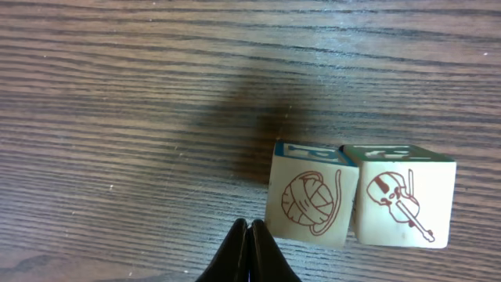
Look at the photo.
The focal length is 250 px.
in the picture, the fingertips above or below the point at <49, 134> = below
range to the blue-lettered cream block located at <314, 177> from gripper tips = 3.3 cm
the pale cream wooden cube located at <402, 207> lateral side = right
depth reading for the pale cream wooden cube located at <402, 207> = 8.4 cm
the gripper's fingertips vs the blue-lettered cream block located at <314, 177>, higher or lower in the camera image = lower
